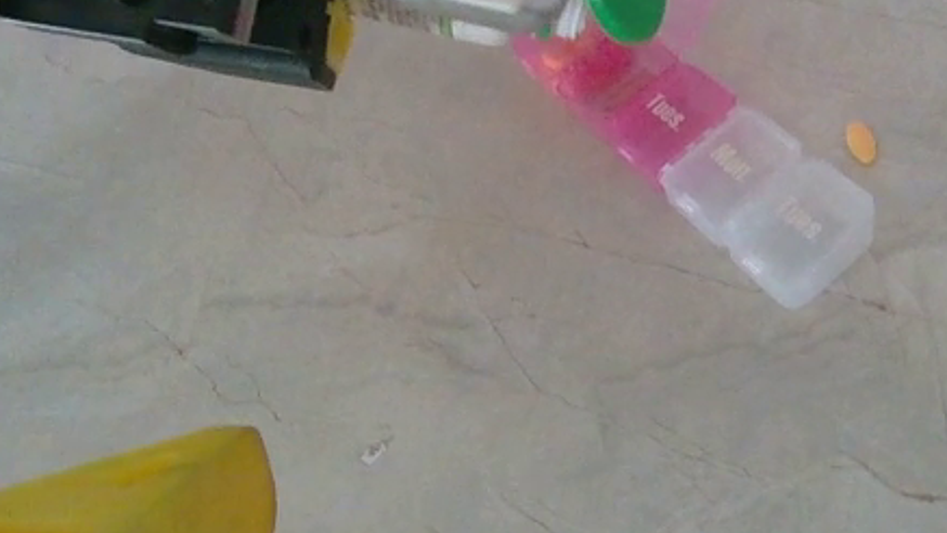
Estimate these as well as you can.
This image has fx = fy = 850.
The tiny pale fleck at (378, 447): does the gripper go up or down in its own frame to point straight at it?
down
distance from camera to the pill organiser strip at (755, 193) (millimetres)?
257
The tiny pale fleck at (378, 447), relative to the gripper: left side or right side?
left
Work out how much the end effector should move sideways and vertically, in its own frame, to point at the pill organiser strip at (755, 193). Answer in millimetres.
43 to the right, 53 down
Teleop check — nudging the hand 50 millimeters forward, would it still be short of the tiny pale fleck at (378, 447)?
Yes.
